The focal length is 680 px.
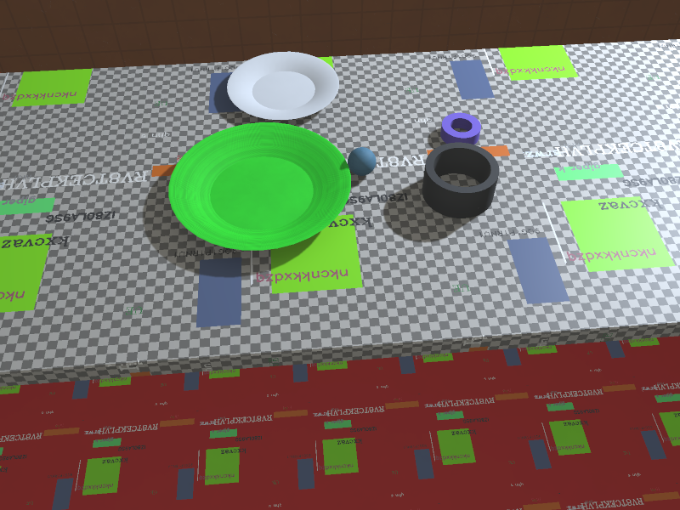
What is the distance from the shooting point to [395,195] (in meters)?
0.939

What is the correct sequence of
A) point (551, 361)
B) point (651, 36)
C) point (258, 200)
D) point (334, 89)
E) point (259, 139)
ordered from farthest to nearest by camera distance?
point (551, 361) → point (651, 36) → point (334, 89) → point (259, 139) → point (258, 200)

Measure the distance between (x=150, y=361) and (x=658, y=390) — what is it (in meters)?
1.145

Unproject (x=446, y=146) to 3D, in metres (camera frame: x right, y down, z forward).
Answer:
(0.146, -0.148, 0.932)

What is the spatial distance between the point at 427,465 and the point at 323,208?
68.7 centimetres

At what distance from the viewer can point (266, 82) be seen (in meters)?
1.096

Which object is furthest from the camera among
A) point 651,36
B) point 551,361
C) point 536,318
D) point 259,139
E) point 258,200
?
point 551,361

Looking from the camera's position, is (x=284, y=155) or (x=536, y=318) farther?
(x=284, y=155)

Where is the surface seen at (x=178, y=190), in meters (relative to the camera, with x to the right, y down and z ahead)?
(-0.217, -0.086, 0.917)

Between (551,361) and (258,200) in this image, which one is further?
(551,361)

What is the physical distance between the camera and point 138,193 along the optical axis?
94.3cm

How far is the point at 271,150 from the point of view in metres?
0.987

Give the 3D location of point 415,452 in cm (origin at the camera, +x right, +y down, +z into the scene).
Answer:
(15.1, 39.8, 137.5)

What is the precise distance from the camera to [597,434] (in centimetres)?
139.9

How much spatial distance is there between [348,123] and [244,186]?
0.202 metres

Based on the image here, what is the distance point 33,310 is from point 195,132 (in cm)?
35.8

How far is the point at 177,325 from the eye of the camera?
0.804 metres

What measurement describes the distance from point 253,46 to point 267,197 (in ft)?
1.625

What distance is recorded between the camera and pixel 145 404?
144.3 cm

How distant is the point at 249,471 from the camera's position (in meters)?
1.350

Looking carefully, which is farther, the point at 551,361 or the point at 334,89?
the point at 551,361

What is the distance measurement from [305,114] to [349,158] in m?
0.132

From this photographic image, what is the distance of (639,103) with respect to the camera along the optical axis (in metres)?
1.069
